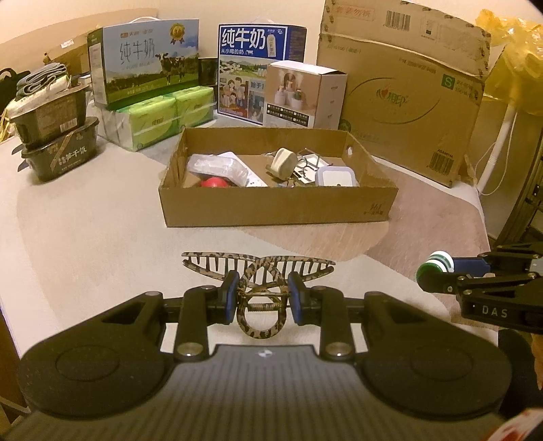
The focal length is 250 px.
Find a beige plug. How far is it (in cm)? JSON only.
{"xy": [282, 163], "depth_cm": 40.7}
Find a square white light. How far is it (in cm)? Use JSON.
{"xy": [334, 176], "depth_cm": 36.7}
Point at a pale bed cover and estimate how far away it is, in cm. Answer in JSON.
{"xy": [85, 221], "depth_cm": 32.2}
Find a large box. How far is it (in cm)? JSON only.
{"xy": [404, 85], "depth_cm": 42.9}
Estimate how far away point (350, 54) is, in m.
0.460
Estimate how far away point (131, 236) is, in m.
0.310
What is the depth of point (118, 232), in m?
0.311
